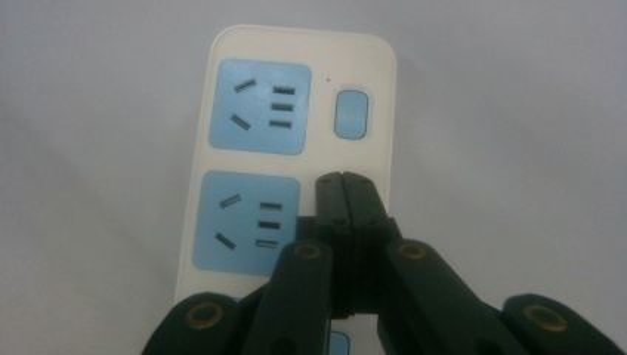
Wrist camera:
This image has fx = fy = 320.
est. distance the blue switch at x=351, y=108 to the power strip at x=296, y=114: 20 mm
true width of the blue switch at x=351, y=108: 11 mm
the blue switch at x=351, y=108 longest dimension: 18 mm
